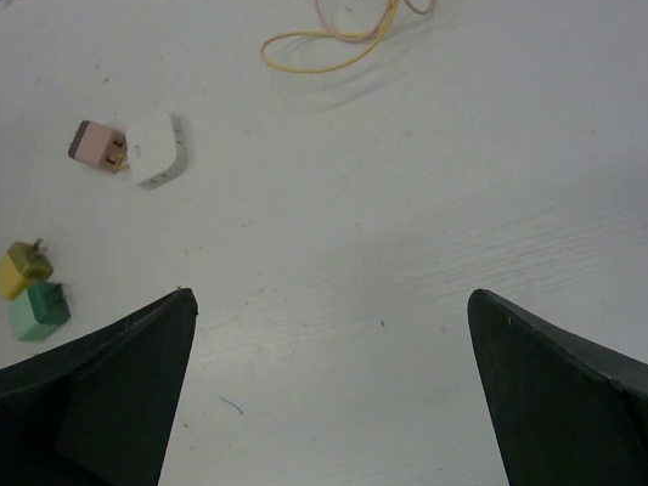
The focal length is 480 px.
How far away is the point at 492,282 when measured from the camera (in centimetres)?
31.9

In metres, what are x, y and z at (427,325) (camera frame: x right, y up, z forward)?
(0.072, -0.057, 0.329)

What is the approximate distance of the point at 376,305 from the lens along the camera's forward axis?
13.60 inches

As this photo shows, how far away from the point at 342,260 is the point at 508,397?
25.2cm

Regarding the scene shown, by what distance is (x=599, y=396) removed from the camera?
0.074 m

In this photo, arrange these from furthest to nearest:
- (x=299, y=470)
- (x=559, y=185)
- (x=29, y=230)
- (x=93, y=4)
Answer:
1. (x=93, y=4)
2. (x=29, y=230)
3. (x=299, y=470)
4. (x=559, y=185)

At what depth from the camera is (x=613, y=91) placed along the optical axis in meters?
0.318

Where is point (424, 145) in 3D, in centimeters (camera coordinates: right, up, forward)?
(7.6, 7.4, 36.0)

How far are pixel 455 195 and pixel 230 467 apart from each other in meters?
0.263

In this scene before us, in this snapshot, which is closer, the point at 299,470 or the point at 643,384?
the point at 643,384

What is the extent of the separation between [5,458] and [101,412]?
26 millimetres

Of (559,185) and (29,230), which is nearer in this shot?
(559,185)

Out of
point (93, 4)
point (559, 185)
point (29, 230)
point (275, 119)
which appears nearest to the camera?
point (559, 185)

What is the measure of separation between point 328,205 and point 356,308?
0.276ft

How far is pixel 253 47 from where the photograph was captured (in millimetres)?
444

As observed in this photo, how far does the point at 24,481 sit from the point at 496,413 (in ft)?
0.340

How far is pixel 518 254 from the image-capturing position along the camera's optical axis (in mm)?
317

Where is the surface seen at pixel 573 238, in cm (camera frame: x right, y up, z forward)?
(16.3, 0.3, 30.7)

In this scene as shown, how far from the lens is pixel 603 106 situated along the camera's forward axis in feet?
1.043

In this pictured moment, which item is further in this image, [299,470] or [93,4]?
[93,4]

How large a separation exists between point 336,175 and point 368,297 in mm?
101

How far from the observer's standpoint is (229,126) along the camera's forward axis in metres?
0.433

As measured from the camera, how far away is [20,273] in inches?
17.85
